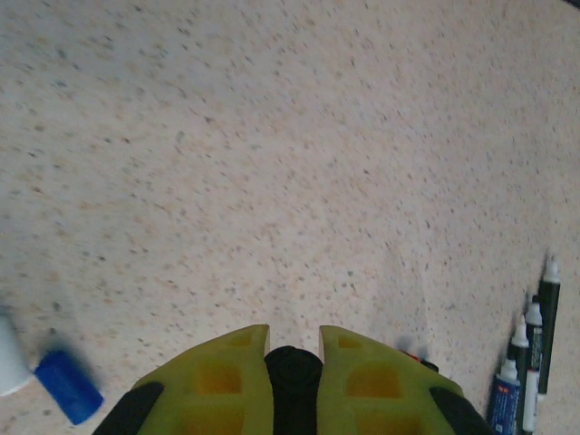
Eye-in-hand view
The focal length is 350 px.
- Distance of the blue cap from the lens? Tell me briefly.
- 16.1 cm.
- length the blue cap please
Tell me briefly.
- Roughly 3.6 cm.
